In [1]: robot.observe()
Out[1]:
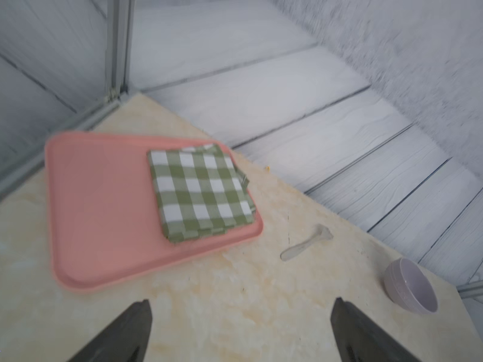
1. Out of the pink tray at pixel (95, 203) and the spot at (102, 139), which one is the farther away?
the spot at (102, 139)
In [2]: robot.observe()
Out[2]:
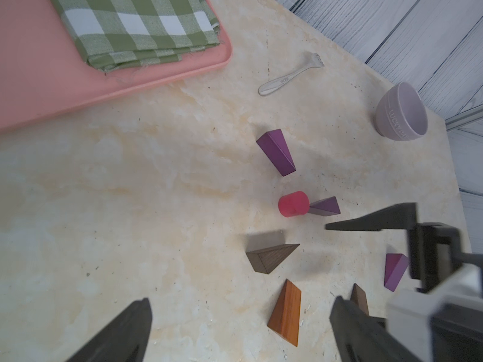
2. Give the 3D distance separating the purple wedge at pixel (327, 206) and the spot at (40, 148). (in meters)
approximately 0.329 m
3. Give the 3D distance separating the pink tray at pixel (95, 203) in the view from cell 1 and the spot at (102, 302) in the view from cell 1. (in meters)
approximately 0.119 m
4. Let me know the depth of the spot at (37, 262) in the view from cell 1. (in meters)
approximately 0.211 m
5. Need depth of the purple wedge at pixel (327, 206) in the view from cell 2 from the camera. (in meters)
approximately 0.293 m
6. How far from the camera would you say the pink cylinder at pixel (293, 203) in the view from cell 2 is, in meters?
approximately 0.263 m
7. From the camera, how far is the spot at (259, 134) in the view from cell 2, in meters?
approximately 0.303 m
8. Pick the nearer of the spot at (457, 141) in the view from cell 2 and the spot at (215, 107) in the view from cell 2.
the spot at (215, 107) in the view from cell 2
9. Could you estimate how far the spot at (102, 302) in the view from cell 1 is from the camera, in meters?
approximately 0.219 m
